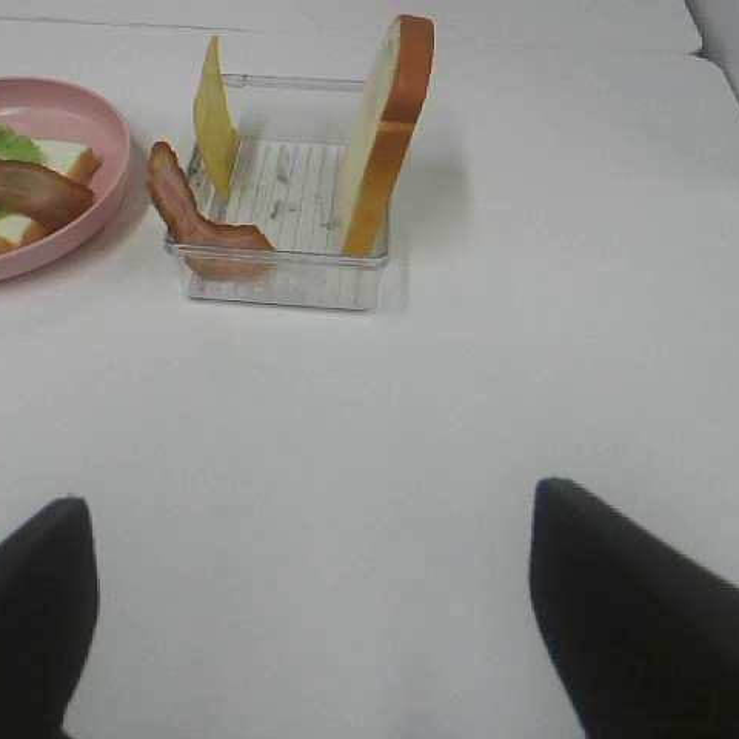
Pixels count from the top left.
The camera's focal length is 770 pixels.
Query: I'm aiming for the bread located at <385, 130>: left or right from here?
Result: Right
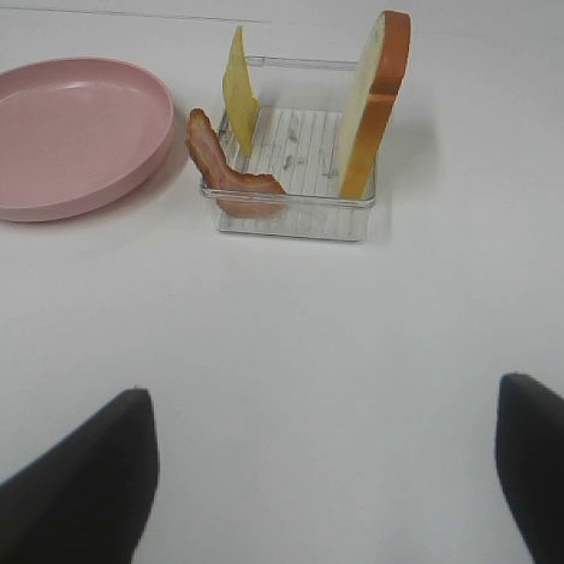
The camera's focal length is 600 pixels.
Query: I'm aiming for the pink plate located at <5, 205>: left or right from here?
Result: Left
